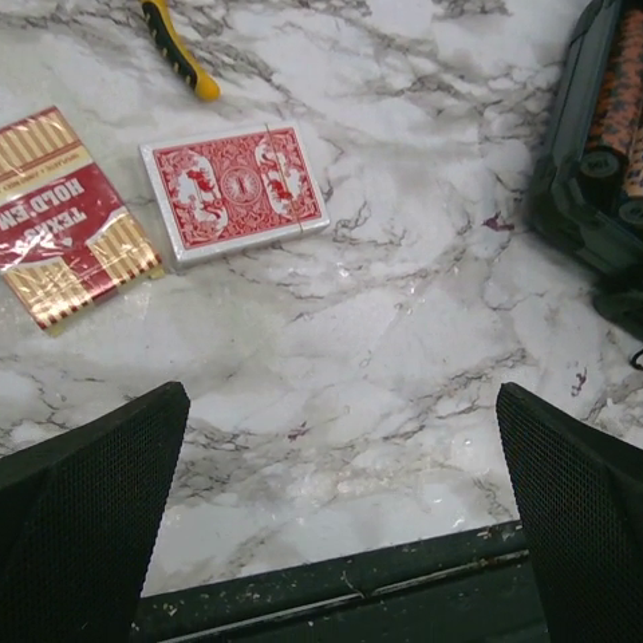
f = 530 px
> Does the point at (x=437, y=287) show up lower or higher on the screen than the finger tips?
In the 2D image, the point at (x=437, y=287) appears higher than the finger tips.
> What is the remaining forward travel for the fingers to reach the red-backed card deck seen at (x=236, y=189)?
It's 16.2 centimetres.
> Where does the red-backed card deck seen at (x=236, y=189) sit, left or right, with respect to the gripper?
Left.
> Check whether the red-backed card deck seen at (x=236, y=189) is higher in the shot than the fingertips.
Yes.
